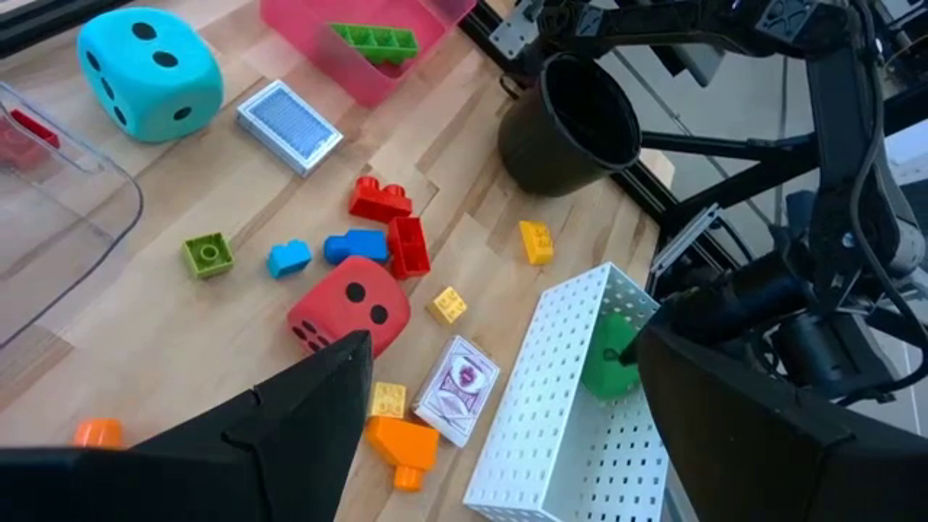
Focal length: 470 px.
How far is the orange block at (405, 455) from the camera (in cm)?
43.9
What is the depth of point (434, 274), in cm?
55.0
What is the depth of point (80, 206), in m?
0.384
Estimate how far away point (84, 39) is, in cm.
36.3
